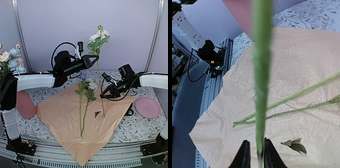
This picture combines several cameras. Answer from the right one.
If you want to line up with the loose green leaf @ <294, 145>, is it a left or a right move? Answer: right
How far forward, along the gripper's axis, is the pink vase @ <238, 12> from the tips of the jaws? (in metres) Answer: 0.407
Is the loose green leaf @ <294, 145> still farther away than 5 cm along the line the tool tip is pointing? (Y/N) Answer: Y
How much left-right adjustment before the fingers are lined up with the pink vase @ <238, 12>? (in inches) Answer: 2.4 to the left
